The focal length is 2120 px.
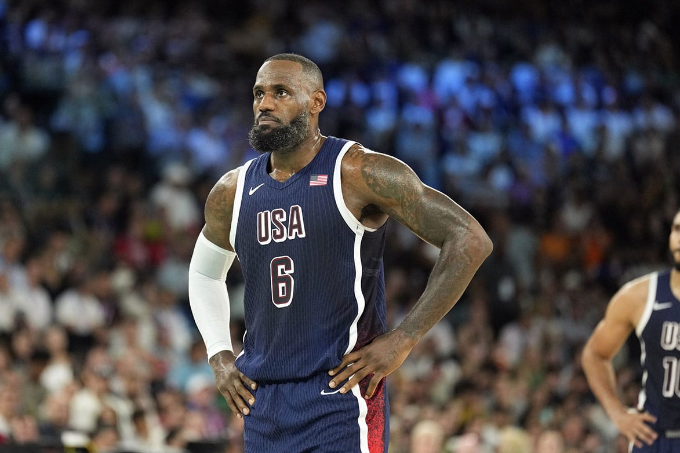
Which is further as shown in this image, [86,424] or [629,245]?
[629,245]

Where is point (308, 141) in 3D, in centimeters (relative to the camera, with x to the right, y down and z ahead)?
(-14, -37, 925)

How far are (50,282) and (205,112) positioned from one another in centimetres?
841

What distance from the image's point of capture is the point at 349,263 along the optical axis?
8.84 meters

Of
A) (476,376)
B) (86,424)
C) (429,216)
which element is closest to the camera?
(429,216)

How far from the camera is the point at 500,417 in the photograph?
2356cm

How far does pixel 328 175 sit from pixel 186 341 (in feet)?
54.7

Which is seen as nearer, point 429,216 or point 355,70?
point 429,216

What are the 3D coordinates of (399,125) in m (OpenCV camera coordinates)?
(0.95, -1.60, 33.72)

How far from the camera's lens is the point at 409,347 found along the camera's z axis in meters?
8.73

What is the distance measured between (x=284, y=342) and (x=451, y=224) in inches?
34.6

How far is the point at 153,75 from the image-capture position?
105 ft

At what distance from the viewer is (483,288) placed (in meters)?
29.9

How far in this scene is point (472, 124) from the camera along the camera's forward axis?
3519 centimetres

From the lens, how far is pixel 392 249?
29.7 m

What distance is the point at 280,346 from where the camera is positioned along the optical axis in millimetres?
8867

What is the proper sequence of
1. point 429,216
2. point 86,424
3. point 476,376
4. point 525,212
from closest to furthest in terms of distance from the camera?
1. point 429,216
2. point 86,424
3. point 476,376
4. point 525,212

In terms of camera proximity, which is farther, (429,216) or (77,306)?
(77,306)

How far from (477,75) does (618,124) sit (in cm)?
267

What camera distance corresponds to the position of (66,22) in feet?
106

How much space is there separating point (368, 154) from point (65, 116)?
66.7 ft

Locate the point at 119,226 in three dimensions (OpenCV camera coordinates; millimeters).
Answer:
(-2829, 4, 27186)

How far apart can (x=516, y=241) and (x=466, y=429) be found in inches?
333
